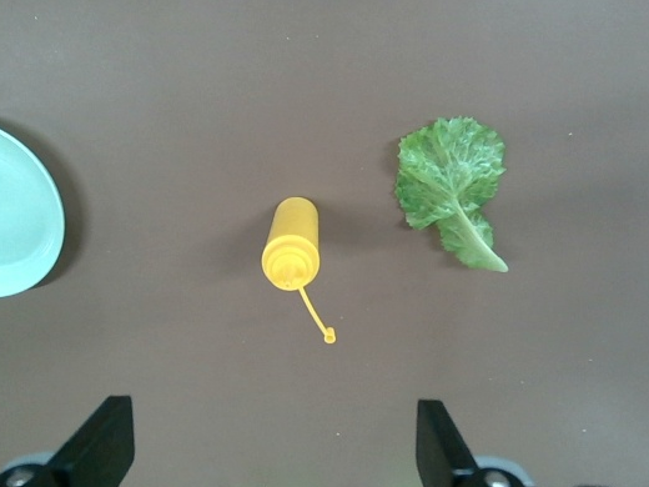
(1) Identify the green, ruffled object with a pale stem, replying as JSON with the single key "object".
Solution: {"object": "lettuce leaf"}
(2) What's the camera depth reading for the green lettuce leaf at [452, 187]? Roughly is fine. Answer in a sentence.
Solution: From the look of it, the green lettuce leaf at [452, 187] is 19 inches from the camera.
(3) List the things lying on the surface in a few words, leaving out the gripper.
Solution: light blue plate, yellow squeeze bottle, lettuce leaf
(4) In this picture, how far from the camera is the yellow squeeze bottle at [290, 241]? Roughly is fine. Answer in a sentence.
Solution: Relative to the camera, the yellow squeeze bottle at [290, 241] sits at a depth of 15 inches.
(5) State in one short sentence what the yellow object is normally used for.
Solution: It is used to hold and squeeze out sauces such as mustard.
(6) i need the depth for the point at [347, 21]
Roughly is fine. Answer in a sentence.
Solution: The distance between the camera and the point at [347, 21] comes out to 18 inches.
